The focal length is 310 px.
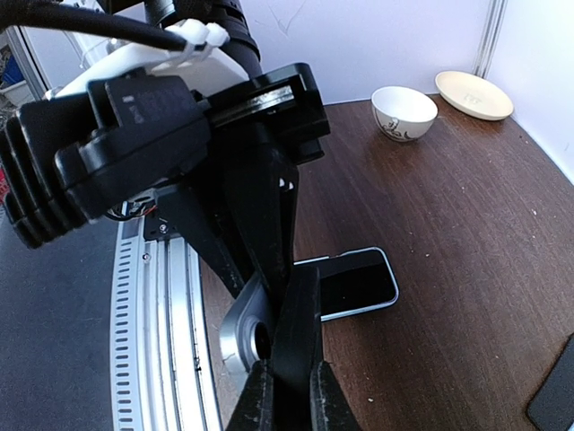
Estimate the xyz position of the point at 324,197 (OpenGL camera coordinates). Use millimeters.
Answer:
(47, 23, -435)

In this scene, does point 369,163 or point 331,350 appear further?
point 369,163

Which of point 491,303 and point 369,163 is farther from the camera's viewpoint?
point 369,163

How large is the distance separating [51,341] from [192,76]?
1.396 ft

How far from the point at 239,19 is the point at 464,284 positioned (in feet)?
1.213

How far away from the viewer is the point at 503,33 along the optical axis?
52.4 cm

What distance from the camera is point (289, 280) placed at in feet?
0.398

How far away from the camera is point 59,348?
0.965 ft

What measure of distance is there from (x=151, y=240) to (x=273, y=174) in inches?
13.51

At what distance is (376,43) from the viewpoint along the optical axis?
1.846ft

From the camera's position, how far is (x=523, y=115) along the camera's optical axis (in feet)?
1.822

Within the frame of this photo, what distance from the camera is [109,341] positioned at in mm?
306

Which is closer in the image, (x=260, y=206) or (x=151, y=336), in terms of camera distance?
(x=260, y=206)

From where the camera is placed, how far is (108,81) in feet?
0.144

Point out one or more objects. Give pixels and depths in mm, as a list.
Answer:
- black phone case (359,282): 339 mm

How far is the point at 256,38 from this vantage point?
0.505 metres

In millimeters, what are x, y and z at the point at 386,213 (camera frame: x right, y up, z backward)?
(132, 0, -411)

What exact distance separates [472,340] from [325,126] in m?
0.310
